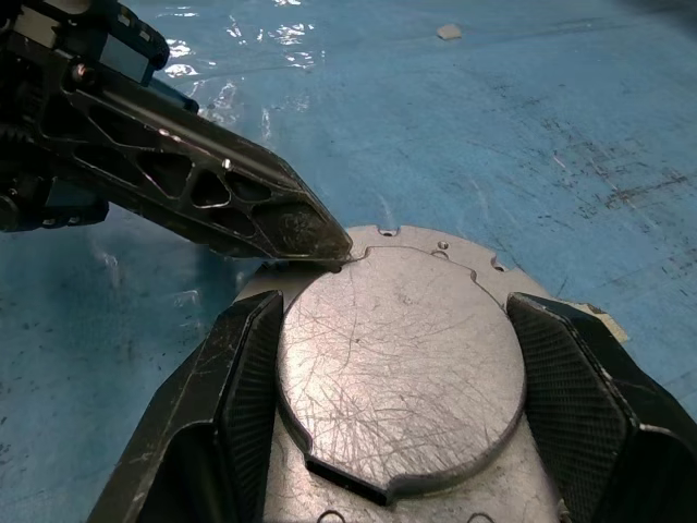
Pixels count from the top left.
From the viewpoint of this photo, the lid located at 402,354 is 9.1 cm away.
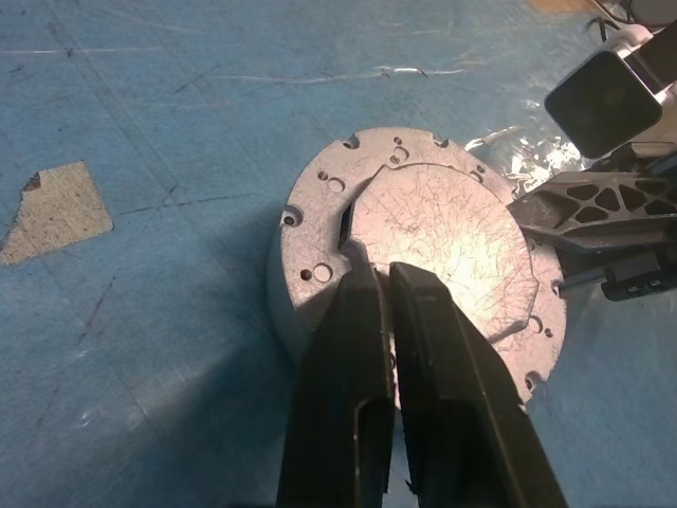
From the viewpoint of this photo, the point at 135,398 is 10.2 cm away.
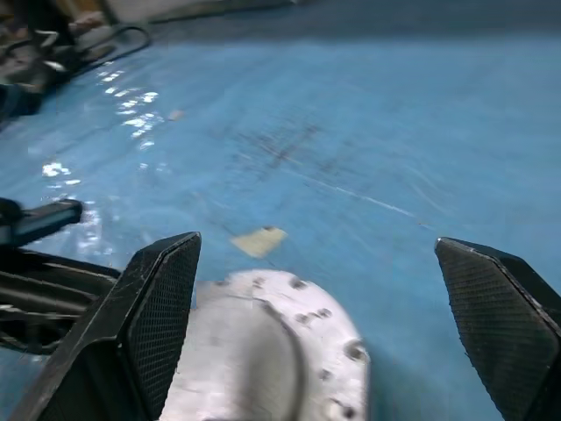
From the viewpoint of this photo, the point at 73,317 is 11.3 cm away.
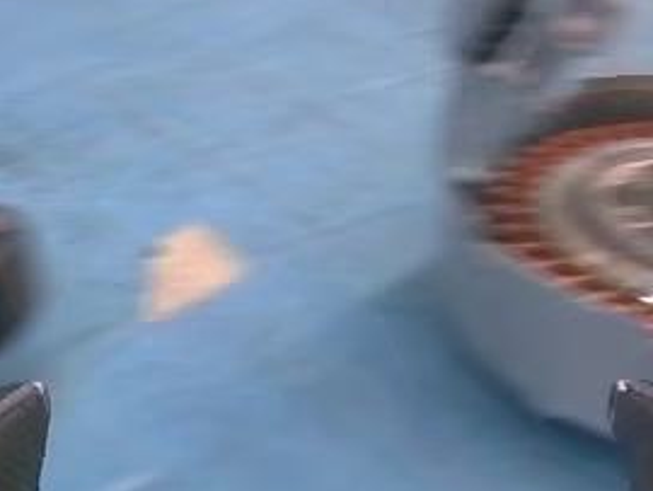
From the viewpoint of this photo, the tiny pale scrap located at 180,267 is 21.1 cm away.
